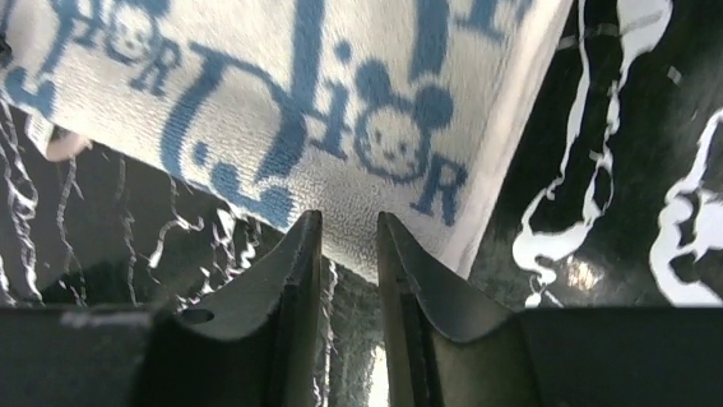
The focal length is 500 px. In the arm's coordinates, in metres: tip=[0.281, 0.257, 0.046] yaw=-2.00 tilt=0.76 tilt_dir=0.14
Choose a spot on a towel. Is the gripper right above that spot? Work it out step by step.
Towel: pixel (300, 29)
Where the gripper would land: (357, 218)
Gap right in the image ≈ -0.021 m
Gap up in the image ≈ 0.056 m
Image right, in the arm's axes = (cos(yaw), sin(yaw)) = (cos(-2.00), sin(-2.00)) = (-0.416, -0.909)
Image up, in the arm's axes = (-sin(yaw), cos(yaw)) = (0.909, -0.416)
Move = gap right × image right + gap up × image up = -0.021 × (-0.416, -0.909) + 0.056 × (0.909, -0.416) = (0.060, -0.004) m
New position = tip + move = (0.281, 0.257) + (0.060, -0.004) = (0.341, 0.253) m
Distance to move = √(0.060² + (-0.004)²) = 0.060 m
Lined up (within 0.02 m)? 0.060 ≥ 0.02, so no
